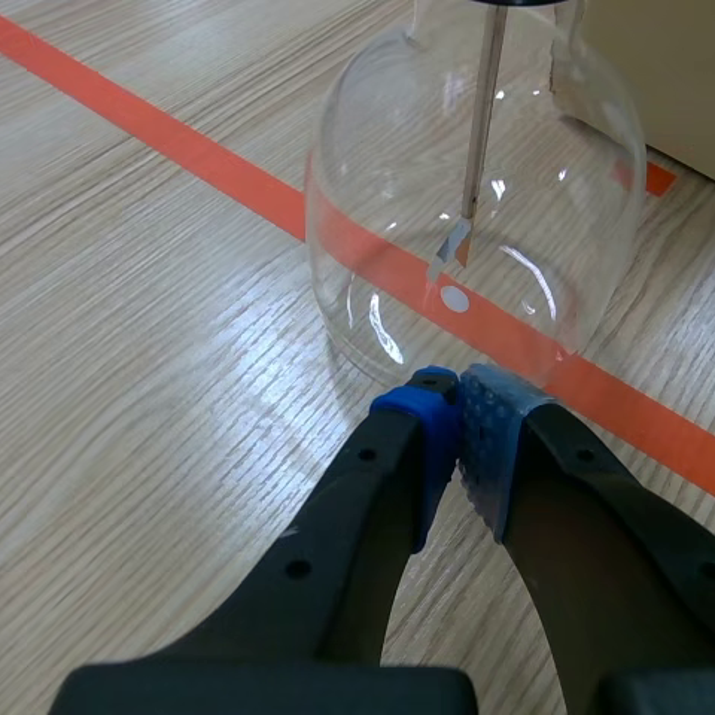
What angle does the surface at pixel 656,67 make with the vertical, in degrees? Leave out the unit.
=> 1
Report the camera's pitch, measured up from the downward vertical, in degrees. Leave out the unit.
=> 34
